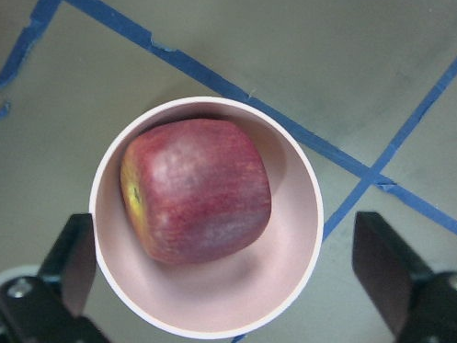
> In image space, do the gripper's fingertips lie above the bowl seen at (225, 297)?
Yes.
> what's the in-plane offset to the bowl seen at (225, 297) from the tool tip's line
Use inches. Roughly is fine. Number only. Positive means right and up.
+0, -3
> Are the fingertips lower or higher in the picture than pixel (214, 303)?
Higher.
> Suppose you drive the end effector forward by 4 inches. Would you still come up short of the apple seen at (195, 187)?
No.
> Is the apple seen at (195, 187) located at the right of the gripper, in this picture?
No.
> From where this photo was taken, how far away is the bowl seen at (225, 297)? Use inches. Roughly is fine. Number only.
9
